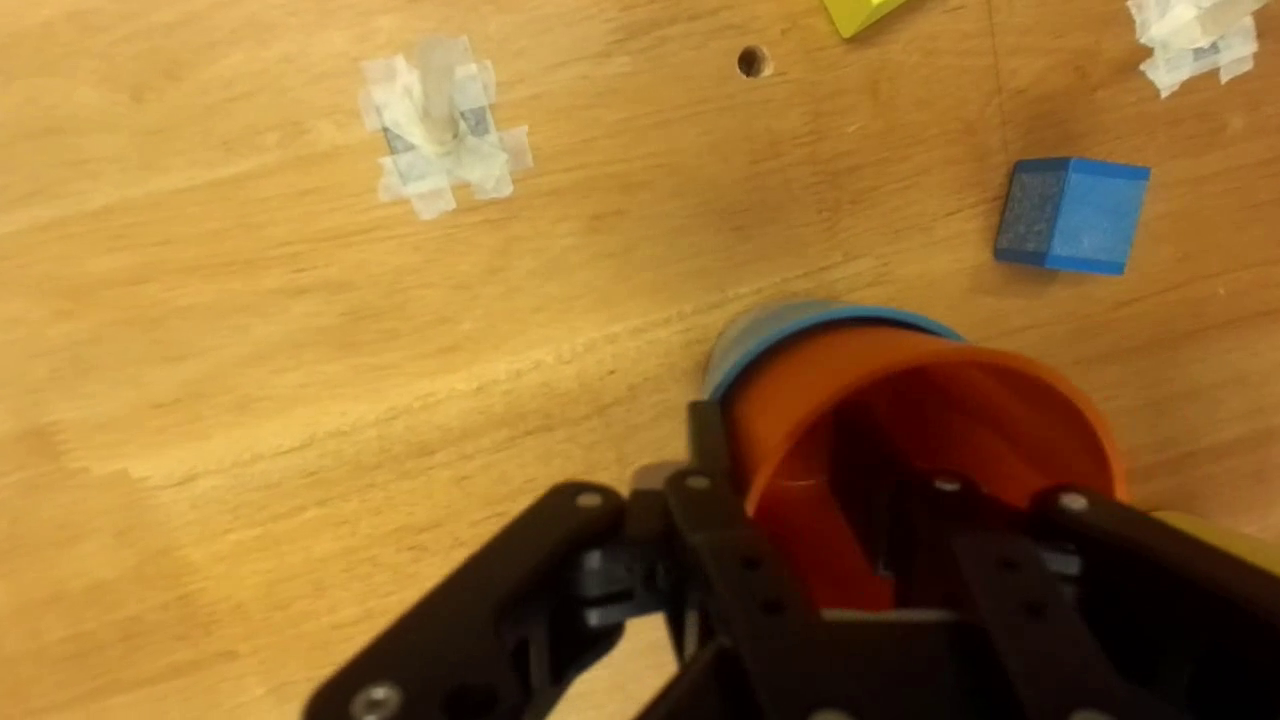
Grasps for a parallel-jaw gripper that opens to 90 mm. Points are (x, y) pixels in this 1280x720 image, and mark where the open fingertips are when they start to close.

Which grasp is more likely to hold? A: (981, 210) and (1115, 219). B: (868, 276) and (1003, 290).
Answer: A

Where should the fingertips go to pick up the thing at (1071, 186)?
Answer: [[1037, 287], [1066, 139]]

